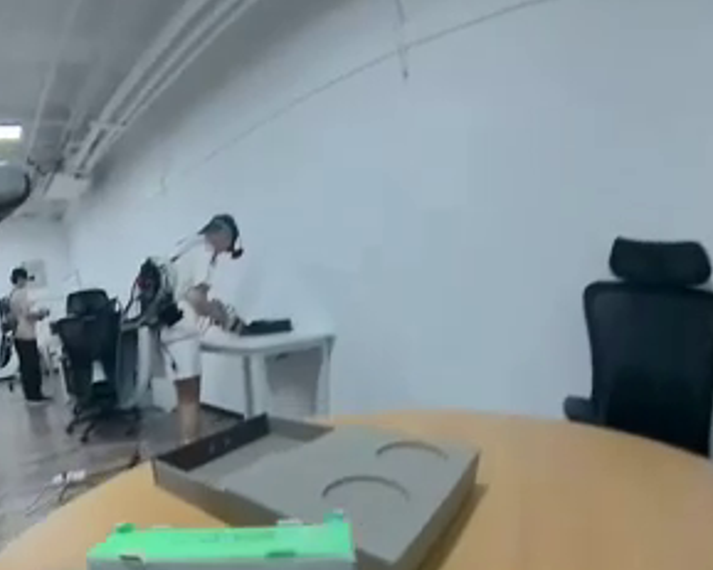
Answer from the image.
Give the 3D distance separating the open box located at (324, 482) and the spot at pixel (462, 171).
(A) 7.7 meters (B) 1.6 meters (C) 4.5 meters (D) 2.7 meters
B
Work out which of the spot at pixel (361, 114) and the open box located at (324, 482) is closer to the camera.
(A) the open box located at (324, 482) (B) the spot at pixel (361, 114)
A
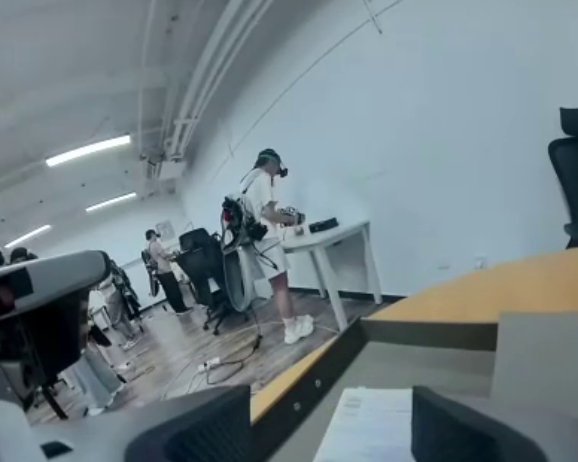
Give the 3D distance separating the spot at pixel (280, 100) and the spot at pixel (362, 291).
(A) 3.1 meters (B) 8.5 meters (C) 5.2 meters (D) 1.9 meters
D
Work out which of the spot at pixel (216, 111) and the spot at pixel (292, 270) is closer to the camera.
(A) the spot at pixel (216, 111) (B) the spot at pixel (292, 270)
B
